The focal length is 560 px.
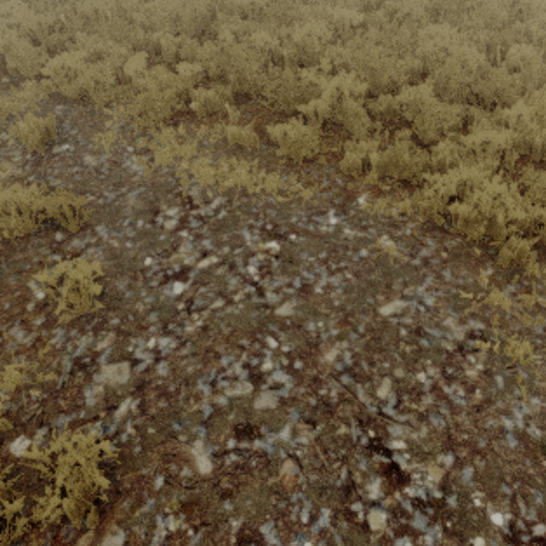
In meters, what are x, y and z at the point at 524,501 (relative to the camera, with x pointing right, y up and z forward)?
(1.78, -1.55, 4.24)

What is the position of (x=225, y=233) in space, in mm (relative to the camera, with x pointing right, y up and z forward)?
(-514, 463, 6100)

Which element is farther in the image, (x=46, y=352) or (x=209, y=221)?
(x=209, y=221)

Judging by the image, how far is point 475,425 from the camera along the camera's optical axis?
15.1ft

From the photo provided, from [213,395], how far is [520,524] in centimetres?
242

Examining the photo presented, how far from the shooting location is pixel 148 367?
512 cm

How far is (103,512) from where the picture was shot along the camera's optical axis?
174 inches

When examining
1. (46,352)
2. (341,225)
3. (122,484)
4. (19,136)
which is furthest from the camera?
(19,136)

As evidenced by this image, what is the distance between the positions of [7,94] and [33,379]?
17.0 ft

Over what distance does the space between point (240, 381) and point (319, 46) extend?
17.2ft

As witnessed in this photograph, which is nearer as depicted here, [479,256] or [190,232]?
[479,256]

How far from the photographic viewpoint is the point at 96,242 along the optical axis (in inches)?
241

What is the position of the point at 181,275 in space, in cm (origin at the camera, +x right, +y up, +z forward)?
(-91, 2, 576)

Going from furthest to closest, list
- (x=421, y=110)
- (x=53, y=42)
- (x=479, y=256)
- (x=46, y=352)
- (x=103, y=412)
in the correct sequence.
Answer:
(x=53, y=42)
(x=421, y=110)
(x=479, y=256)
(x=46, y=352)
(x=103, y=412)

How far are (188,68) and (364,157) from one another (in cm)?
326

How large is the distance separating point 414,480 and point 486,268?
2223 mm

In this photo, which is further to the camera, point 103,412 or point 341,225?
point 341,225

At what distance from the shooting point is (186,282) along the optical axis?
570 centimetres

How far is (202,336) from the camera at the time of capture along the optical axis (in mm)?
5285

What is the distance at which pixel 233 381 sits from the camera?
4.98m

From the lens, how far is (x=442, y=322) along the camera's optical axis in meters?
5.21

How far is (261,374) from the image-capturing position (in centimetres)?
500

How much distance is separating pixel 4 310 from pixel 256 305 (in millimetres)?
2424
